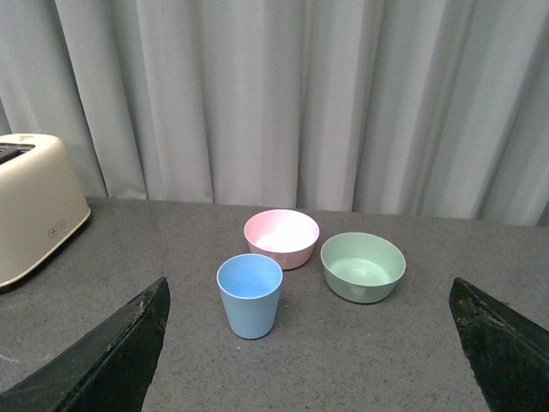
Q: need distance the spot at pixel [26, 365] to the spot at pixel [382, 18]
a) 0.682 meters
b) 0.320 meters
A: a
Q: Find the distance between the spot at pixel [90, 168] and the camera.
a) 0.692 meters
b) 2.583 meters
c) 1.337 meters
d) 4.990 meters
A: a
Q: Which of the spot at pixel [151, 144] and the spot at pixel [407, 14] is at the greater distance from the camera?
a) the spot at pixel [151, 144]
b) the spot at pixel [407, 14]
A: a
Q: Can you tell how far the spot at pixel [50, 215] is from the camera?
a) 0.245 meters
b) 0.537 meters
A: b
Q: In this picture, how far from the camera is the spot at pixel [135, 326]?
a) 0.078 meters
b) 0.041 meters
c) 0.022 meters
A: a
